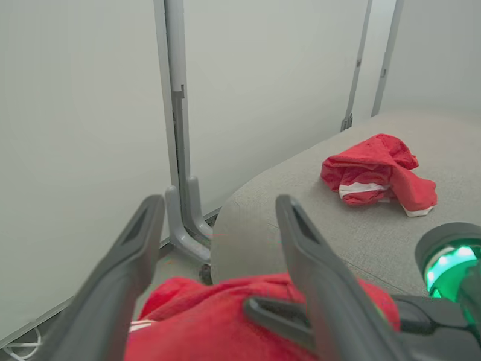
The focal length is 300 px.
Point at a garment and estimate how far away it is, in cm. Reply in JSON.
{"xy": [366, 172], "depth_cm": 47.5}
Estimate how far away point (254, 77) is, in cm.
91.2
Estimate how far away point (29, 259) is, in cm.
57.7
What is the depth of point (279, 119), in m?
1.092
